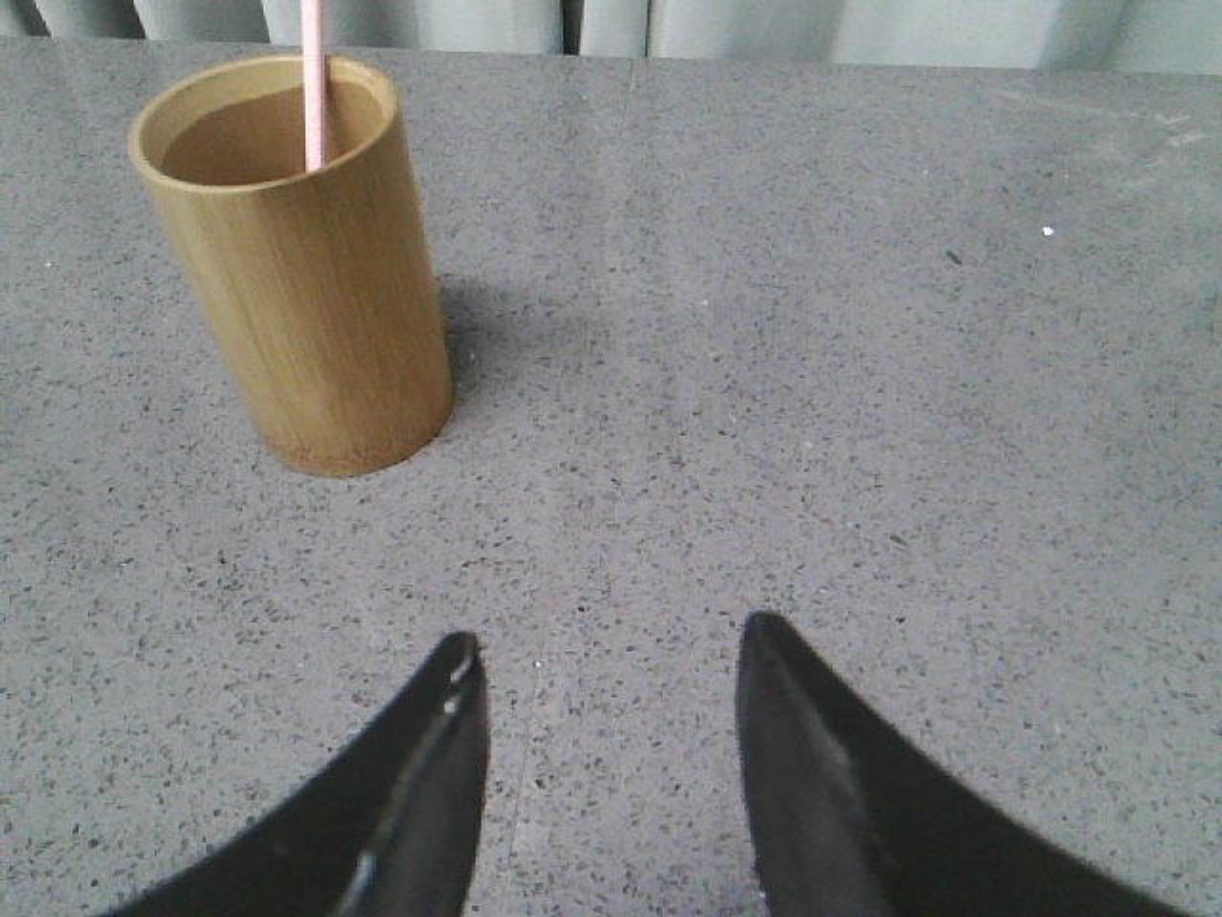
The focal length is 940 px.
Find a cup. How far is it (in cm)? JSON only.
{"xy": [308, 268], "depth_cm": 28.4}
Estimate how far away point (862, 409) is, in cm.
38.1
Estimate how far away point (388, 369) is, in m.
0.33
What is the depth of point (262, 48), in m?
0.60
